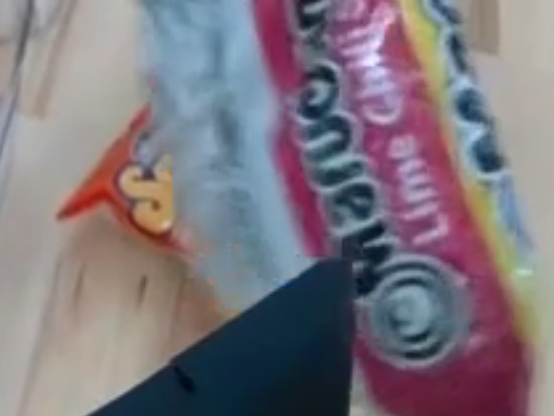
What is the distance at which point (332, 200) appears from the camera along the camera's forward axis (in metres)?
0.14

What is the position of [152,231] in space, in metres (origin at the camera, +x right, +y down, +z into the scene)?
(-0.051, 0.010, 0.382)

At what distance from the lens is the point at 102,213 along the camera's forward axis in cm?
42.4

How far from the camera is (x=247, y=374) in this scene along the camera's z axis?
7.4cm

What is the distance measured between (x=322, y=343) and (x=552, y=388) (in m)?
0.37

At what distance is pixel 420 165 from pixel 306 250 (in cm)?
2.4

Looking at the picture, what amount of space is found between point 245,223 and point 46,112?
317 mm

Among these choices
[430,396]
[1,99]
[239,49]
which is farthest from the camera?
[1,99]

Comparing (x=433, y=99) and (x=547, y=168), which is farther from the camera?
(x=547, y=168)

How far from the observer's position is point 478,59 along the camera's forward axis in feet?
1.71

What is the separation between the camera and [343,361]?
0.09 metres

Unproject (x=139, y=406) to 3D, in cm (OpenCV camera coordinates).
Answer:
(-1.0, 1.5, 7.0)

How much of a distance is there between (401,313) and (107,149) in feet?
1.08

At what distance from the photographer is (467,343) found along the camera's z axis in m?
0.12

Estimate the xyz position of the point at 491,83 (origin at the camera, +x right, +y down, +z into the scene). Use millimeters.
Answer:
(132, -76, 512)

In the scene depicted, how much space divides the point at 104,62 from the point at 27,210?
0.302ft

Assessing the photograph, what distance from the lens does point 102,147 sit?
441 millimetres

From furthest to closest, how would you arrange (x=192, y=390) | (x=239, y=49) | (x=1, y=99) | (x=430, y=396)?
(x=1, y=99) > (x=239, y=49) > (x=430, y=396) > (x=192, y=390)

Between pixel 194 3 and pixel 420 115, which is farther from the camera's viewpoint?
pixel 194 3

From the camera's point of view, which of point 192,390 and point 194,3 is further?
point 194,3

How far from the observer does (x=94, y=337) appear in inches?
15.62

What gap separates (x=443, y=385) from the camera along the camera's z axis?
126 mm

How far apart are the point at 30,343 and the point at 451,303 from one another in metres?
0.30
